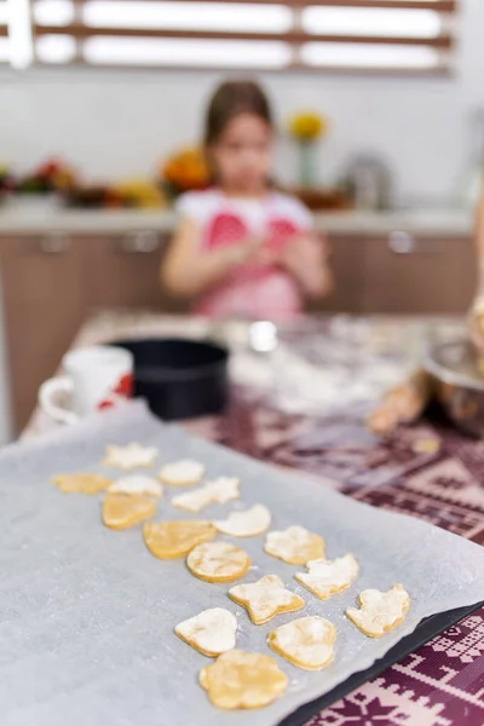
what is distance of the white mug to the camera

47.3 inches

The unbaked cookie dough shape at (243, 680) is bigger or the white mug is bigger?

the white mug

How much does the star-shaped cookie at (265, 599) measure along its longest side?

2.3 inches

